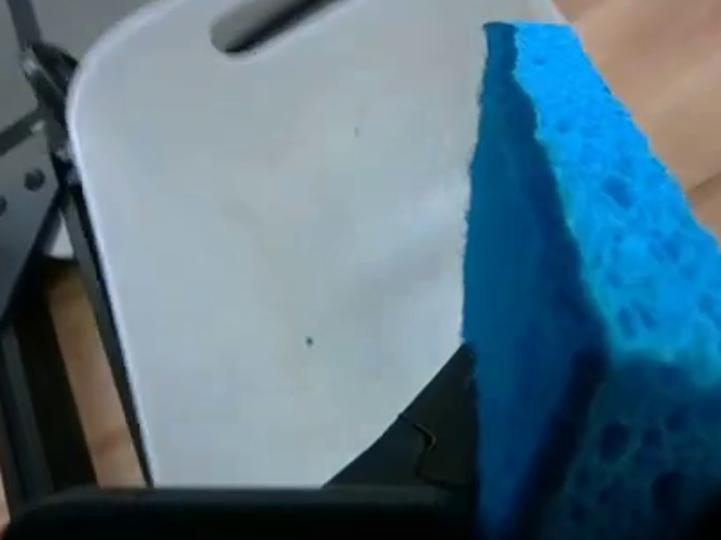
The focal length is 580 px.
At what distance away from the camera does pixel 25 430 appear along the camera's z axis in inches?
9.41

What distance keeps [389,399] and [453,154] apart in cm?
9.1

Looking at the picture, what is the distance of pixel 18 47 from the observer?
5.547 feet

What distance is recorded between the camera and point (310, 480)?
194 mm

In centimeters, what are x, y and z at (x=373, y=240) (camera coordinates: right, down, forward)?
(0.5, -1.1, 21.6)

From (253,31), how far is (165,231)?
0.07 meters

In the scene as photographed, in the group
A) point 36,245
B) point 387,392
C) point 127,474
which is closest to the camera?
point 387,392

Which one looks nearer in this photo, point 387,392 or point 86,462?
point 387,392

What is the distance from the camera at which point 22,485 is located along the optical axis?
0.23 meters

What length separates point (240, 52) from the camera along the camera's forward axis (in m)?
0.19

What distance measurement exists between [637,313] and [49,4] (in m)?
2.00

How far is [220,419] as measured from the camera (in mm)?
164

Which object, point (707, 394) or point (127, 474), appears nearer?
point (707, 394)

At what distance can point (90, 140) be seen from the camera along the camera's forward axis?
0.17 m

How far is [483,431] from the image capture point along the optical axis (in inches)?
2.66

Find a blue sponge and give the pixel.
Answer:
(610, 324)

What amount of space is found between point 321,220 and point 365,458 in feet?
0.53

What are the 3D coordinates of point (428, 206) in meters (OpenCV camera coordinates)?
(0.025, -0.023, 0.211)
